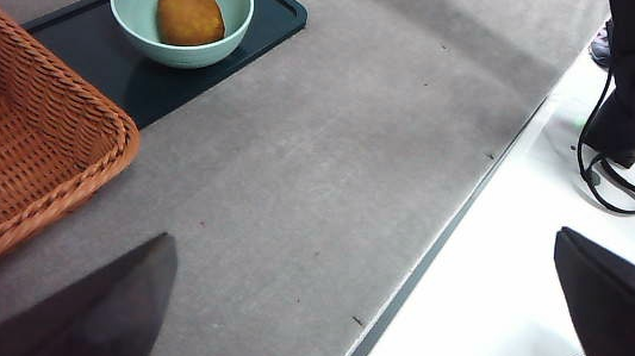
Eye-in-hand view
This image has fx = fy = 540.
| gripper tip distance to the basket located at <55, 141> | 38.8 centimeters |
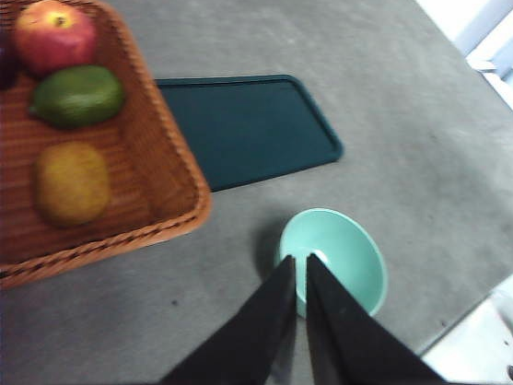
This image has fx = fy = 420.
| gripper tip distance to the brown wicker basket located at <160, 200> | 30.5 centimeters |
